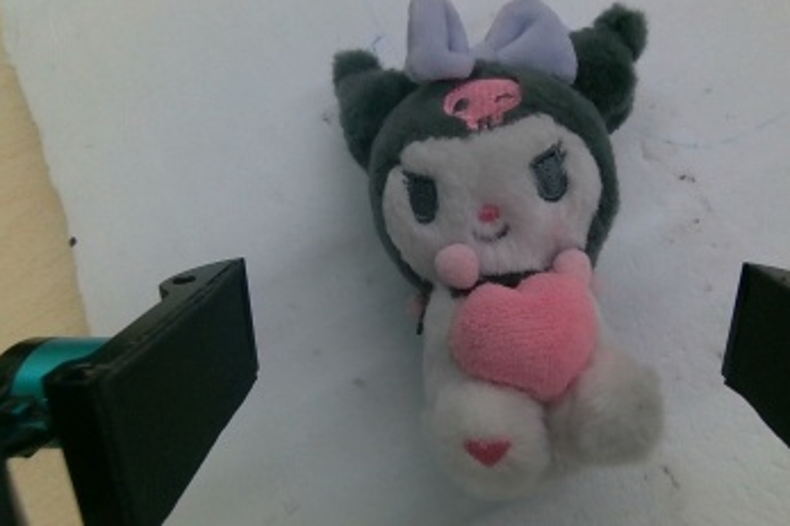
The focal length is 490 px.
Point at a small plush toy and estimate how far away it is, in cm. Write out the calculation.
Position in the image: (476, 130)
Endpoints: (489, 30), (508, 494)
Size in the image = √((508 − 489)² + (494 − 30)²) = 464 px
Real size ≈ 11.0 cm
Depth = focal length × real size ÷ size in the image = 490 × 11.0 ÷ 464 = 11.6 cm
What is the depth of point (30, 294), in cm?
17.4
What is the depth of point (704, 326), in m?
0.145
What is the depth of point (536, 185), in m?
0.106
